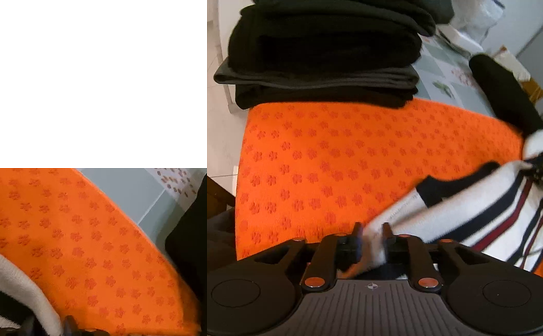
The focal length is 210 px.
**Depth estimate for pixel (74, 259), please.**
approximately 8.1 in

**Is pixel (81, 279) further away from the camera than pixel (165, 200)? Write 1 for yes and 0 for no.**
0

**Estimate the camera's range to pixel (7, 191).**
approximately 7.8 in

